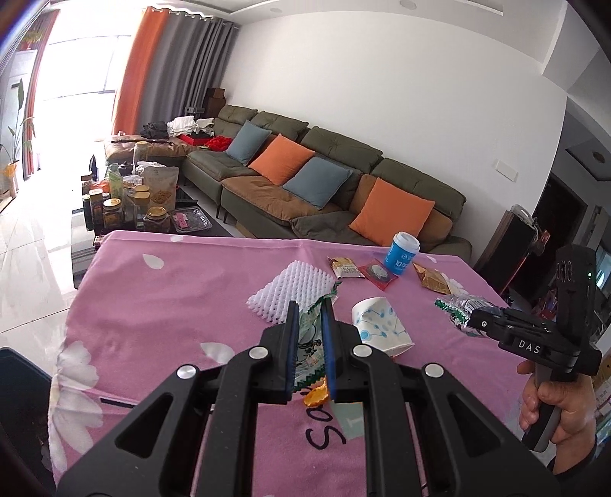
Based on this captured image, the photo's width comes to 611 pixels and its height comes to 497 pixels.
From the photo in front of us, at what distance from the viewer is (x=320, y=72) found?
6.297 feet

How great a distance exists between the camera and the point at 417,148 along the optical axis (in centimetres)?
158.9

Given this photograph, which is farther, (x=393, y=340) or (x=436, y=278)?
(x=436, y=278)

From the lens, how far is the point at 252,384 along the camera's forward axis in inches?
2.40

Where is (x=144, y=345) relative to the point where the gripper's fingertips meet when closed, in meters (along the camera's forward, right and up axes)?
(0.045, -0.162, -0.062)

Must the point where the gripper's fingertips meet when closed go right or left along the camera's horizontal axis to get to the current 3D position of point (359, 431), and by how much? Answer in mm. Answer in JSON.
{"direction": "right", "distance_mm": 50}

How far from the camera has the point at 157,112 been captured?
8.092 ft

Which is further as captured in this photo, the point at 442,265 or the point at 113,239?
the point at 442,265

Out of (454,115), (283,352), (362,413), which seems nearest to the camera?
(283,352)

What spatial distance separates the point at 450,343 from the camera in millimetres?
320

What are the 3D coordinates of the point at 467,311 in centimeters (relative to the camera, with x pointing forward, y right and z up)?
(18.4, 15.5, -6.3)

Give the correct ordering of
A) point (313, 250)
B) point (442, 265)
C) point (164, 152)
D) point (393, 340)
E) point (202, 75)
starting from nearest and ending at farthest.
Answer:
point (393, 340) < point (313, 250) < point (442, 265) < point (164, 152) < point (202, 75)

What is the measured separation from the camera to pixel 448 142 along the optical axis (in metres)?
1.43

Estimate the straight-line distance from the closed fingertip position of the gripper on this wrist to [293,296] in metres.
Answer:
0.16

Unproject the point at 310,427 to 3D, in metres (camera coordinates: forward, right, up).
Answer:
(0.168, 0.002, -0.165)

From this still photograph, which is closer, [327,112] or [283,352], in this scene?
[283,352]

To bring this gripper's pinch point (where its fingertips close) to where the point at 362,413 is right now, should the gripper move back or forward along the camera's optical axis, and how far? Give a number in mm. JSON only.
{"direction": "forward", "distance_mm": 62}

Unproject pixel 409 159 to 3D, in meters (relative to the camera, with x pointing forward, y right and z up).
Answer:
(1.654, 0.798, 0.689)

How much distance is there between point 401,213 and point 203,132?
7.850ft

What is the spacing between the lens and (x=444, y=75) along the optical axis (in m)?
1.26

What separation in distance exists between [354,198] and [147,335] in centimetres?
161.0

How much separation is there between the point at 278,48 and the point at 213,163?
1.87 meters

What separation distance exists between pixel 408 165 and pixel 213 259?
1.65 metres

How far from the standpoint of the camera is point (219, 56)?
2.56 meters

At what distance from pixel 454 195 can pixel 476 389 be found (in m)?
1.50

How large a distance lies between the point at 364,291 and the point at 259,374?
0.33m

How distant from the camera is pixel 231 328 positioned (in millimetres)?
239
